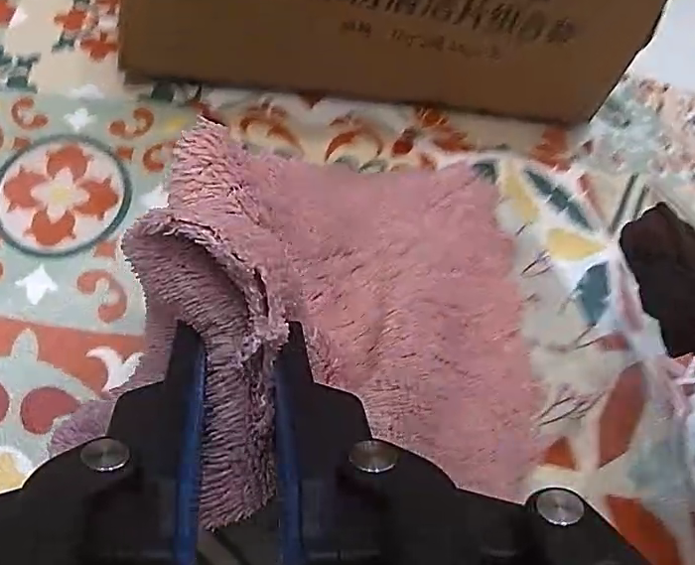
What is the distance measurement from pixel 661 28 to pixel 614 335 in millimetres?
325

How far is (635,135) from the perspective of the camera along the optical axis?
12.35 inches

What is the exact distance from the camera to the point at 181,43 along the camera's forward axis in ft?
0.681

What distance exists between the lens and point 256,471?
0.110 m

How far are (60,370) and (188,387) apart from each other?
8.9 cm

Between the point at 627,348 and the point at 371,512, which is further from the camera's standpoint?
the point at 627,348

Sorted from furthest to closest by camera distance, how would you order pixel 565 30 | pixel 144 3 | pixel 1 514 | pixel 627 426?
pixel 565 30 → pixel 627 426 → pixel 144 3 → pixel 1 514

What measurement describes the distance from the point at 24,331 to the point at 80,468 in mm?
108

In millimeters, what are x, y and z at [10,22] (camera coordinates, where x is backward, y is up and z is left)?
(-223, 113, 148)

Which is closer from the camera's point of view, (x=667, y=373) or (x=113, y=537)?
(x=113, y=537)

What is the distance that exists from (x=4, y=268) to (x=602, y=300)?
0.731ft

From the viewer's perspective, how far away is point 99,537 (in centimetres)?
6.7

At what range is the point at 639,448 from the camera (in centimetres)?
20.6

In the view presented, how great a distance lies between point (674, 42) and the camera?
1.351 feet

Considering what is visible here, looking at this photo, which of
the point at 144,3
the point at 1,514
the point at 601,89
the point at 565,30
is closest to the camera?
the point at 1,514

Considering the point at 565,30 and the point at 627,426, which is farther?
the point at 565,30

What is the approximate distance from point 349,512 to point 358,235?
11.1 centimetres

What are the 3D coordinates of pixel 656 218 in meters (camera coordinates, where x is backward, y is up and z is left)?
(-0.195, 0.018, -0.110)

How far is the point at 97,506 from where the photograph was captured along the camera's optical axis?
70mm

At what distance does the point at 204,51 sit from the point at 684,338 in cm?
20.0

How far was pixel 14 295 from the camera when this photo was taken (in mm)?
166

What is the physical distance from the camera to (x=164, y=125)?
0.218 meters

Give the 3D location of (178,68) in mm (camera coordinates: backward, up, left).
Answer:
(-218, 82, 64)
